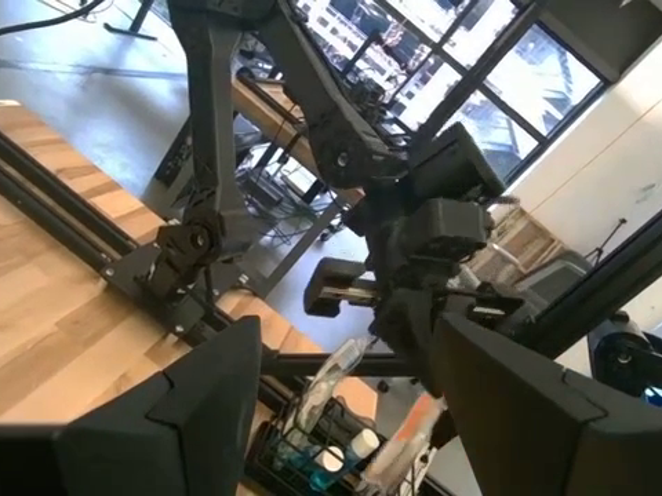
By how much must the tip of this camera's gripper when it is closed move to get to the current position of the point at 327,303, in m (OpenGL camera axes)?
(-0.009, -0.025, -0.249)

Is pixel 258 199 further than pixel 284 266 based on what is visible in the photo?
Yes

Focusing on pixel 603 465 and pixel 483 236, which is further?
pixel 483 236

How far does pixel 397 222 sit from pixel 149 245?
36.6cm

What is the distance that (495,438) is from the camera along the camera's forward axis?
0.080m

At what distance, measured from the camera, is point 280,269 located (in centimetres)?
201.1

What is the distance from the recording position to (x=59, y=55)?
2.801 metres

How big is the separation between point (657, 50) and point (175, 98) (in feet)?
12.403

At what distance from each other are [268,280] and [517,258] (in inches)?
111.92

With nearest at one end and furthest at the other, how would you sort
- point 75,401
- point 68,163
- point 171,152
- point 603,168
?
1. point 75,401
2. point 68,163
3. point 171,152
4. point 603,168

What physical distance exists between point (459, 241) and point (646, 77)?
4212 mm

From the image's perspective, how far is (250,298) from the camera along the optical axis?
2.341 ft

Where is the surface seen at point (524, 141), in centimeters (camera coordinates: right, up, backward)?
(164.3, 90.8, -385.5)

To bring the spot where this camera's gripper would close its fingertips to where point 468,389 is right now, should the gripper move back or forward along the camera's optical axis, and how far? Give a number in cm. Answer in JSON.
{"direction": "back", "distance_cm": 2.1}

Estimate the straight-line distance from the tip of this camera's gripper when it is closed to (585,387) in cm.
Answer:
5.2

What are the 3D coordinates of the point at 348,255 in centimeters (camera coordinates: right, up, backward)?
(12.5, -5.7, -335.2)

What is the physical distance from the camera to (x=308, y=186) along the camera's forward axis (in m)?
3.082

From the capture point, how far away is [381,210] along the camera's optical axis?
0.422 m

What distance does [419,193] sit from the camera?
41.1 centimetres

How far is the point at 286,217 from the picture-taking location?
277.7 cm

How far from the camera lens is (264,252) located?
2.412 meters

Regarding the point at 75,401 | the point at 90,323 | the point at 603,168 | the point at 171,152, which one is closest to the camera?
the point at 75,401

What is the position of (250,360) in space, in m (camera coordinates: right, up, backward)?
(-0.016, -0.022, -0.088)

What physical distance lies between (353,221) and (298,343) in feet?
1.035

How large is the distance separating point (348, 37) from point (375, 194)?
335.4cm

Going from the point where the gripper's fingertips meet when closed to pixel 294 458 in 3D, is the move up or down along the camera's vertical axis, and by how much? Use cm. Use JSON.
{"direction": "down", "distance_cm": 19.9}

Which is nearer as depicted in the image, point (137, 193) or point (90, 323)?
point (90, 323)
